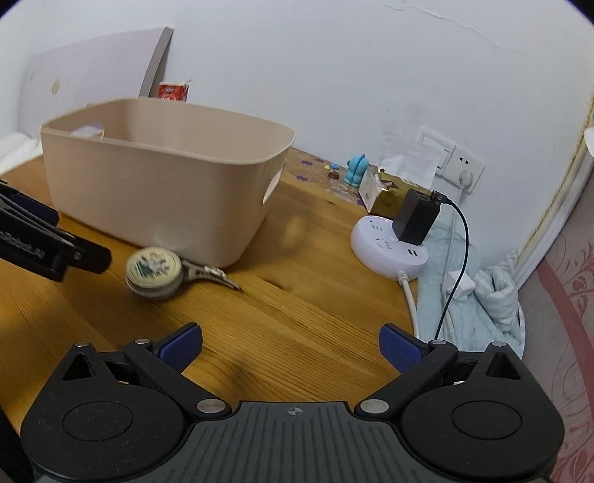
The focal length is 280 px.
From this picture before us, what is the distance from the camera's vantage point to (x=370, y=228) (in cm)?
36.7

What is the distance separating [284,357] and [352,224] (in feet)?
0.884

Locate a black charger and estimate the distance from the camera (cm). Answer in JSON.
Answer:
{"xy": [415, 219], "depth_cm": 34.2}

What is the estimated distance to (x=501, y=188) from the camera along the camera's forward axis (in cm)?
52.1

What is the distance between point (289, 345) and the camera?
0.228m

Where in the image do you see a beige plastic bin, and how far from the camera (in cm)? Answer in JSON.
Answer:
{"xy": [163, 185], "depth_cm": 19.8}

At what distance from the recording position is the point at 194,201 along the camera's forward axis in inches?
8.14

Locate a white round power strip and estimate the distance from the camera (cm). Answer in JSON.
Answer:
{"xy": [387, 245], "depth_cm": 34.7}

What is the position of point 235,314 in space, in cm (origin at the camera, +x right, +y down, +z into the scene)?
(-5.4, 4.7, 23.8)

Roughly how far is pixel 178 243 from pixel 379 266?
23.4 cm

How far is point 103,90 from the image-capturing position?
668mm

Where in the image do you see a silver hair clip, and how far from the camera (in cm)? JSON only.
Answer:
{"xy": [207, 275], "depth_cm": 25.1}

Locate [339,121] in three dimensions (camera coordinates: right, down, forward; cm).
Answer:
(10.3, -33.4, 59.9)

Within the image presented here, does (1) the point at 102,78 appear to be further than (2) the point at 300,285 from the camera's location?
Yes

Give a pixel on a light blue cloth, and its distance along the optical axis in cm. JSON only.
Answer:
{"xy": [479, 308], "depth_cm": 46.2}

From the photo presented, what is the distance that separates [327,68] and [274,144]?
36.5cm

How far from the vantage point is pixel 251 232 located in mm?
279

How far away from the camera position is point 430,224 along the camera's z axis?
34.4cm

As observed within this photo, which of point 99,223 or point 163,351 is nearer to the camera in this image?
point 163,351

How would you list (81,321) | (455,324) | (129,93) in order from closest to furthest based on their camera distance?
(81,321)
(455,324)
(129,93)

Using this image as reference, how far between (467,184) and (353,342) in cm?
51.4

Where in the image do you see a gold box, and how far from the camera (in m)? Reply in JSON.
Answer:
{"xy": [389, 201], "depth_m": 0.459}

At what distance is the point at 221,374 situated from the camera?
0.190 metres
